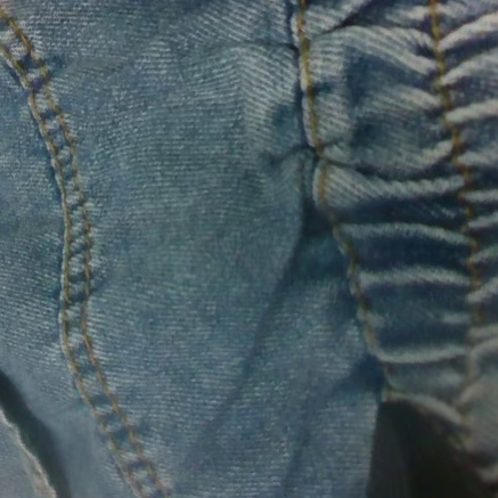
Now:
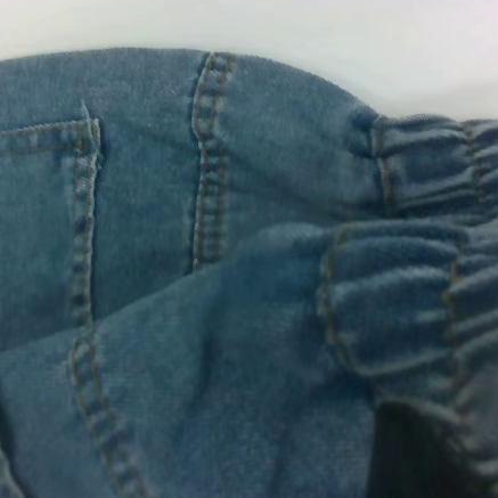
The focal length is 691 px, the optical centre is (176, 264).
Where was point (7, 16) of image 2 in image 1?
out of view
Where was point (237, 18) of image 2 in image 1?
out of view
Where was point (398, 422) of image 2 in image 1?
on the gripper
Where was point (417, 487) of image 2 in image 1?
on the gripper
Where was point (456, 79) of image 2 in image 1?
out of view
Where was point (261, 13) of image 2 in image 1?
out of view
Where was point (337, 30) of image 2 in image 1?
out of view
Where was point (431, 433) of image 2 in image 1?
on the gripper
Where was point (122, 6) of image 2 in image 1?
out of view
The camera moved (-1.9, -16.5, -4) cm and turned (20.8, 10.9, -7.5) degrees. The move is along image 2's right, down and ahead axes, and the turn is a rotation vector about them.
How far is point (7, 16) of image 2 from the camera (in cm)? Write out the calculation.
Match in image 1: out of view, so can't triangulate
Estimated depth ~ 32.3 cm
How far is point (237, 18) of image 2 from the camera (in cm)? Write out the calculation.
Match in image 1: out of view, so can't triangulate
Estimated depth ~ 28.5 cm
